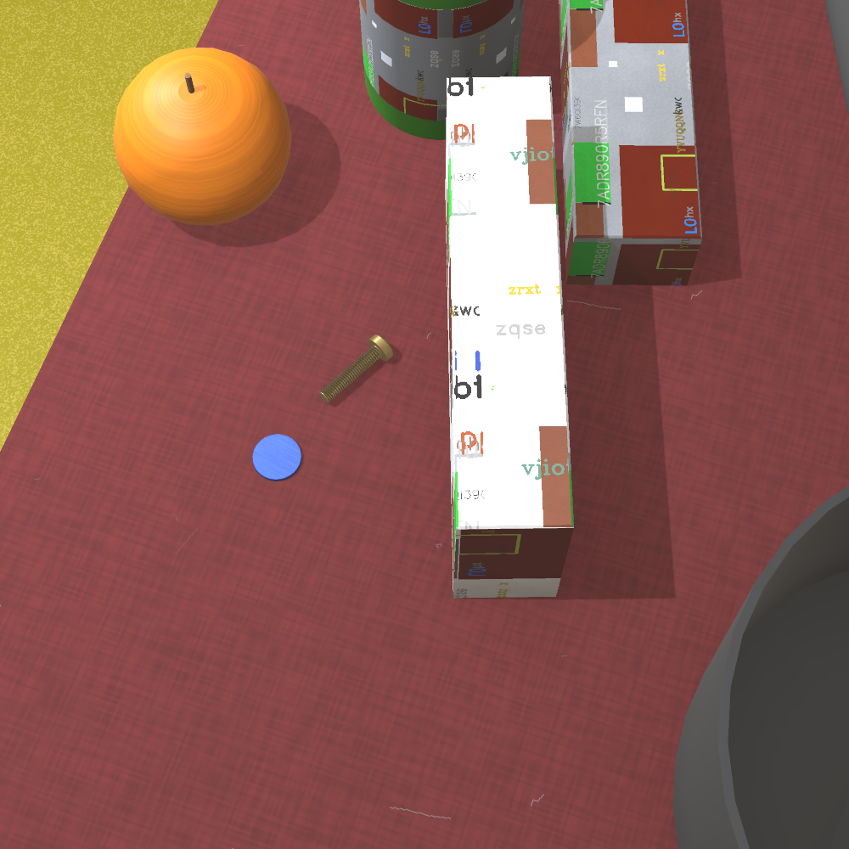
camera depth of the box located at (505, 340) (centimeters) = 55
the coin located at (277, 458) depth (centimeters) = 62
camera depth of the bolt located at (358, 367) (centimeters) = 63
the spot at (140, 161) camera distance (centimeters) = 61
